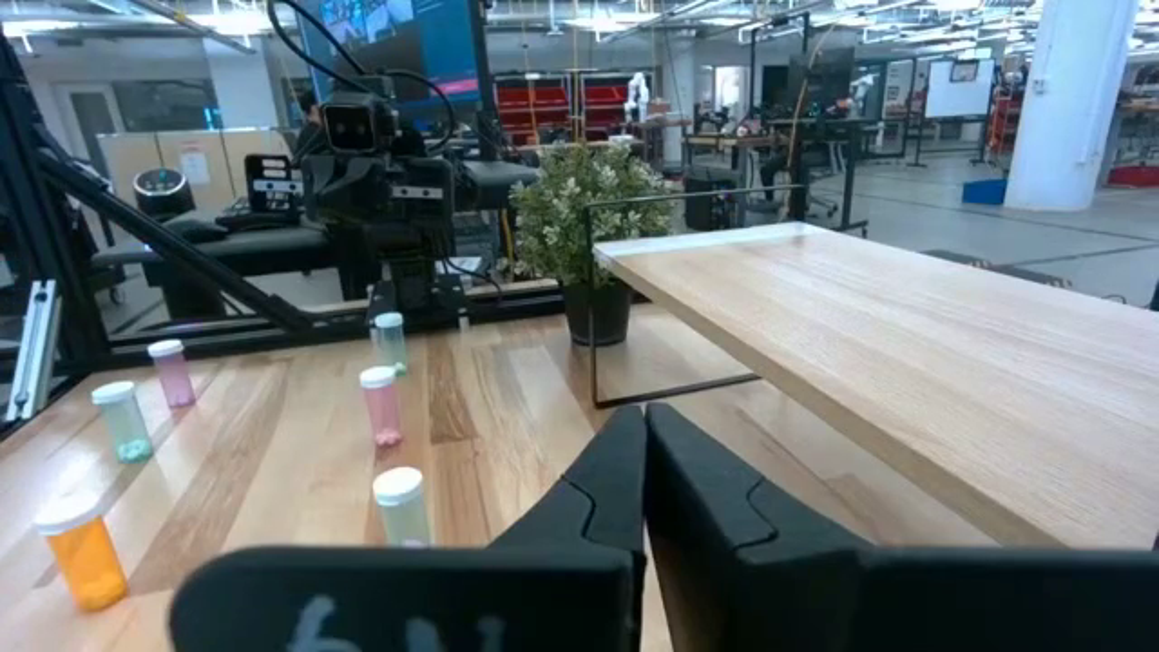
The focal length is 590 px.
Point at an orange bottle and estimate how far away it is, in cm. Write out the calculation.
Pixel: (69, 518)
Opposite edges: (62, 498), (98, 610)
Size in the image = sqrt((98 - 62)^2 + (610 - 498)^2) = 118 px
True size ≈ 6.6 cm
Distance from the camera = focal length * true size / size in the image = 590 * 6.6 / 118 = 33.0 cm
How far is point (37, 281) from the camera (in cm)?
63.3
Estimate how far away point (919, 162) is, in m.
4.294
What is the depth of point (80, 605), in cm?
32.8
